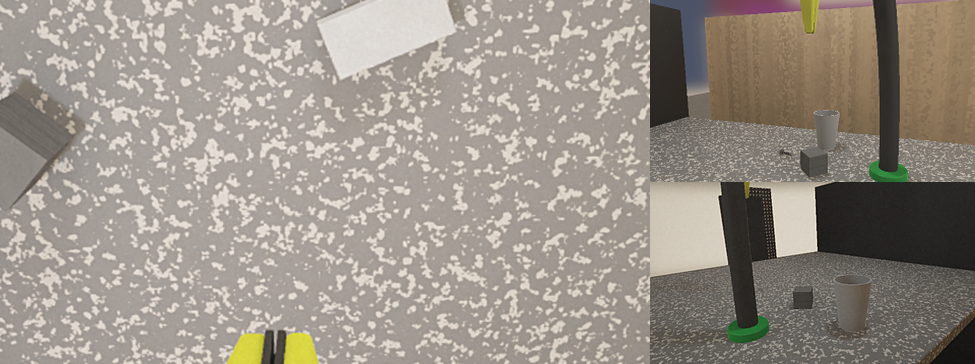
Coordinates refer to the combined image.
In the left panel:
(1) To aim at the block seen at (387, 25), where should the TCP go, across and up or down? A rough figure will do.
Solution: 0.05 m to the right; 0.02 m up
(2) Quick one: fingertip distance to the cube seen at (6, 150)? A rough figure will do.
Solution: 0.33 m
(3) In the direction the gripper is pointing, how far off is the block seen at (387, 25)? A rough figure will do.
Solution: 0.30 m
